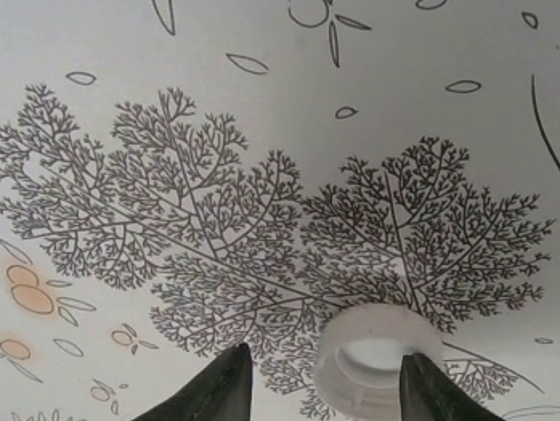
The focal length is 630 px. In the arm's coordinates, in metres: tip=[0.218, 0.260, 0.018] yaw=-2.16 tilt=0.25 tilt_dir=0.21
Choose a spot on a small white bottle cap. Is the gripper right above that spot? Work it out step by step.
Small white bottle cap: pixel (366, 341)
Spot straight below the gripper: (327, 354)
Gap right in the image ≈ 0.010 m
Gap up in the image ≈ 0.007 m
Image right, in the arm's axes = (cos(yaw), sin(yaw)) = (cos(-2.16), sin(-2.16)) = (-0.556, -0.831)
Image up, in the arm's axes = (-sin(yaw), cos(yaw)) = (0.831, -0.556)
Move = gap right * image right + gap up * image up = 0.010 * (-0.556, -0.831) + 0.007 * (0.831, -0.556) = (0.000, -0.012) m
Goal = tip + move = (0.218, 0.260) + (0.000, -0.012) = (0.218, 0.248) m
Length of the move = sqrt(0.000^2 + (-0.012)^2) = 0.012 m
Lined up (within 0.02 m)? 0.012 < 0.02, so yes
